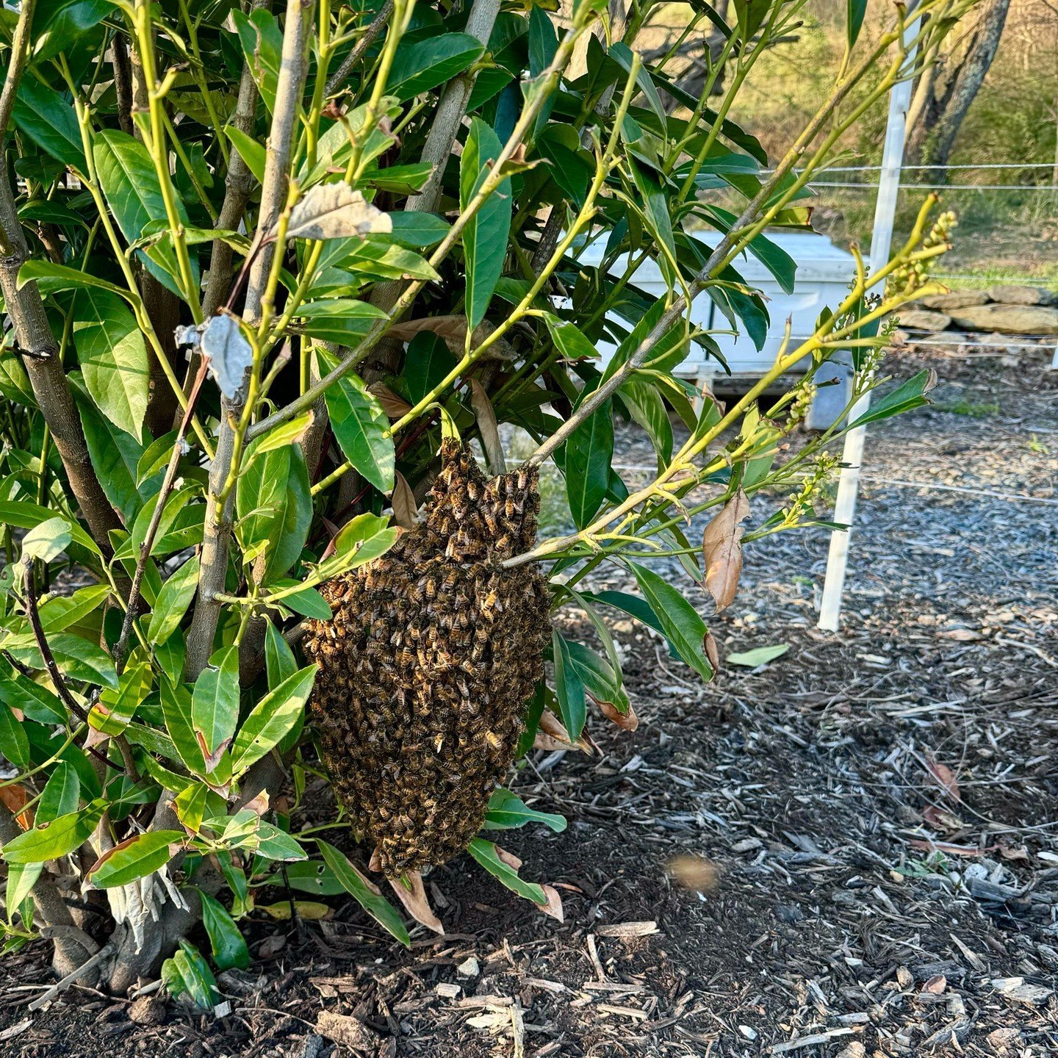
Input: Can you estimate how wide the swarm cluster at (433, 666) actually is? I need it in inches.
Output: roughly 6.1 inches
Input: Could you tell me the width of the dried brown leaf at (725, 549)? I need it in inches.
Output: About 1.0 inches, judging by the image.
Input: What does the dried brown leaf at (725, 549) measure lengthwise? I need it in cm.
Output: close to 7.6 centimetres
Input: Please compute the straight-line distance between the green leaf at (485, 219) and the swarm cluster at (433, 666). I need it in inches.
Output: Approximately 11.6 inches.
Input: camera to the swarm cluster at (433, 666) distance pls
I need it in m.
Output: The swarm cluster at (433, 666) sits about 1.041 metres away.
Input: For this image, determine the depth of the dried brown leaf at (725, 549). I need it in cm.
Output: Looks like 98.3 centimetres.
